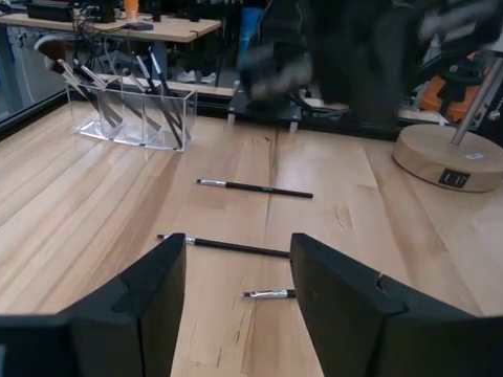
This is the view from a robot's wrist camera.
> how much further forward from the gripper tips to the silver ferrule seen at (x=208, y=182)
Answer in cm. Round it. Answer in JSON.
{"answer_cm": 30}
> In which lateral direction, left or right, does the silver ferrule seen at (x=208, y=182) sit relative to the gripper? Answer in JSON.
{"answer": "left"}
